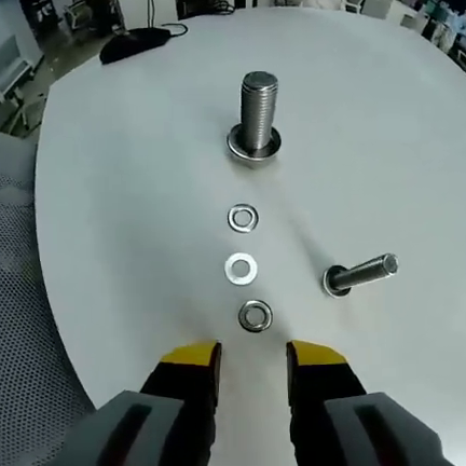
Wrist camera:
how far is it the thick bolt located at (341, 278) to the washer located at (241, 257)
5.9 centimeters
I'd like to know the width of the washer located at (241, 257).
1.9 centimeters
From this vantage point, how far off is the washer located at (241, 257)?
13.5 centimeters
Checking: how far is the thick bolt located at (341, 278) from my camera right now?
11.6 centimeters
